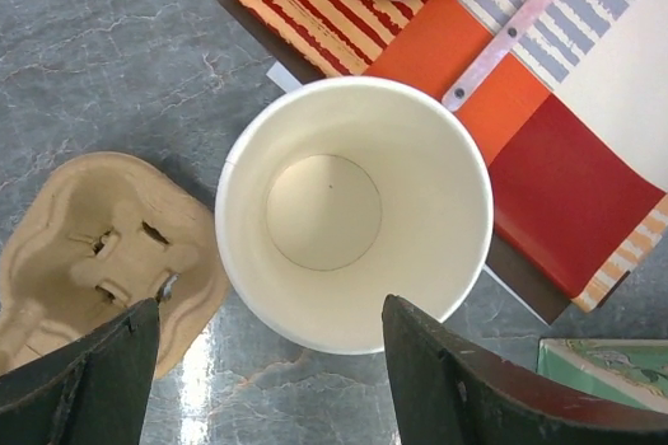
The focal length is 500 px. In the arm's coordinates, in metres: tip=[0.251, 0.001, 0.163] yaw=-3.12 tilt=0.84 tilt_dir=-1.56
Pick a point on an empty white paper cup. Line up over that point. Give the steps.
Empty white paper cup: pixel (353, 212)
Going straight down, the gripper lands at: (270, 304)
Offset right in the image ~ 0.045 m
Offset up in the image ~ 0.033 m
Image right, in the arm's axes = (cos(yaw), sin(yaw)) = (cos(-3.12), sin(-3.12)) = (-1.000, -0.022)
Image up, in the arm's axes = (-sin(yaw), cos(yaw)) = (0.022, -1.000)
Move = offset right * image right + offset up * image up = 0.045 * (-1.000, -0.022) + 0.033 * (0.022, -1.000) = (-0.044, -0.034) m
New position = tip + move = (0.251, 0.001) + (-0.044, -0.034) = (0.207, -0.033) m
Distance to move = sqrt((-0.044)**2 + (-0.034)**2) = 0.056 m
Lined up before moving (within 0.02 m)? 0.056 >= 0.02, so no
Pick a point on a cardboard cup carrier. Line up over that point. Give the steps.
Cardboard cup carrier: pixel (78, 266)
Going straight down, the gripper lands at: (270, 304)
Offset right in the image ~ -0.109 m
Offset up in the image ~ 0.003 m
Image right, in the arm's axes = (cos(yaw), sin(yaw)) = (cos(-3.12), sin(-3.12)) = (-1.000, -0.022)
Image up, in the arm's axes = (-sin(yaw), cos(yaw)) = (0.022, -1.000)
Move = offset right * image right + offset up * image up = -0.109 * (-1.000, -0.022) + 0.003 * (0.022, -1.000) = (0.109, -0.001) m
New position = tip + move = (0.251, 0.001) + (0.109, -0.001) = (0.360, 0.000) m
Distance to move = sqrt(0.109**2 + (-0.001)**2) = 0.109 m
Lined up before moving (within 0.02 m)? 0.109 >= 0.02, so no
